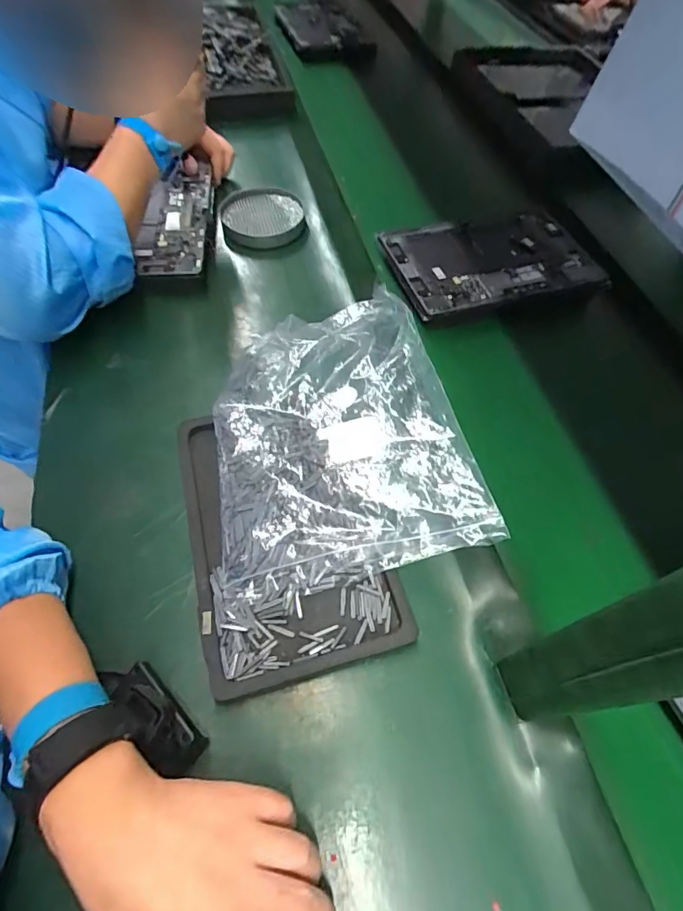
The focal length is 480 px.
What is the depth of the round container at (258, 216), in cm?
65.4
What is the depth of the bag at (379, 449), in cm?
44.2
